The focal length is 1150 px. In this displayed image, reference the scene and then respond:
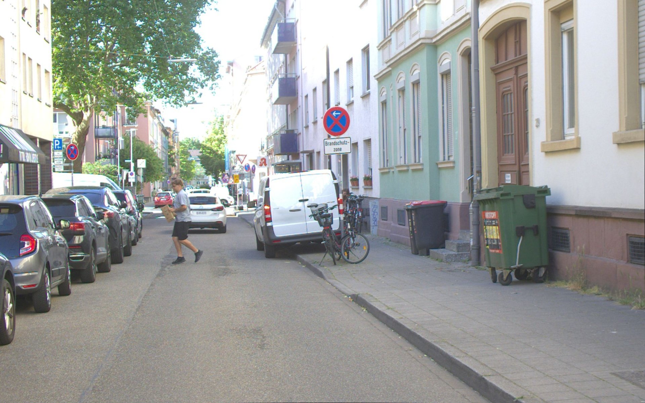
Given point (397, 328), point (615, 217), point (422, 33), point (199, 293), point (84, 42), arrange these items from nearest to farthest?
point (397, 328) < point (615, 217) < point (199, 293) < point (422, 33) < point (84, 42)

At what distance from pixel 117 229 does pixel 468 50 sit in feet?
24.8

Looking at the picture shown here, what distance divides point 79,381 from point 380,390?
246 centimetres

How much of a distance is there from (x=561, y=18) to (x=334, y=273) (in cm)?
650

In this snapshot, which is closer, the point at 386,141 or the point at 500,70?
the point at 500,70

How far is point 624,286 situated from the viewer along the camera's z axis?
13.5 m

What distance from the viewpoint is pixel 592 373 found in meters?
8.76

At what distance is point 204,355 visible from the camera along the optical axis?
35.1ft

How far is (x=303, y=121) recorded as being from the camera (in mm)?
63030

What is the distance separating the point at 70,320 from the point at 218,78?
206 ft

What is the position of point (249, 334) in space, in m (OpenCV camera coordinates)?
(-0.76, 1.45, 12.31)

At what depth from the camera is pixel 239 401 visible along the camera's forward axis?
8.51 metres

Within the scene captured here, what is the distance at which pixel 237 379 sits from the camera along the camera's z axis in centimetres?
941

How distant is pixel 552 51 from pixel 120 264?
980 centimetres

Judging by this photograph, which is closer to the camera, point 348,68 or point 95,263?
point 95,263

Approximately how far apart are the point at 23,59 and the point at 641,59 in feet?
102

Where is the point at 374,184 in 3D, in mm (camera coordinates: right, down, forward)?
(1671, -379, 35300)

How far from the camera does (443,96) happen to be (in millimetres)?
23887

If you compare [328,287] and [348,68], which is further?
[348,68]

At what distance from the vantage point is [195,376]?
31.5 feet

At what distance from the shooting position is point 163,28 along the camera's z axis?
69.1 meters

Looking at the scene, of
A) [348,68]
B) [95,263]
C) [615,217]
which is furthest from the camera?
[348,68]

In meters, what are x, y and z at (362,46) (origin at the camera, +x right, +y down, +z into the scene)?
(1.37, -4.87, 37.40)
